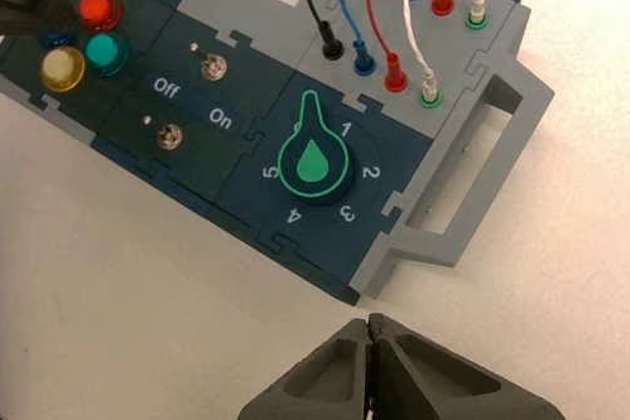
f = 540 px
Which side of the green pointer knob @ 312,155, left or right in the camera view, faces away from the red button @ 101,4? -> right
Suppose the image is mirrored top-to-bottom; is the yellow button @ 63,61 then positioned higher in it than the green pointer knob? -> no
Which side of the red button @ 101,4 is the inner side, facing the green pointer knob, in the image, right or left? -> right
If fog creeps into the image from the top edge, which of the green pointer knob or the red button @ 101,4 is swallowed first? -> the red button
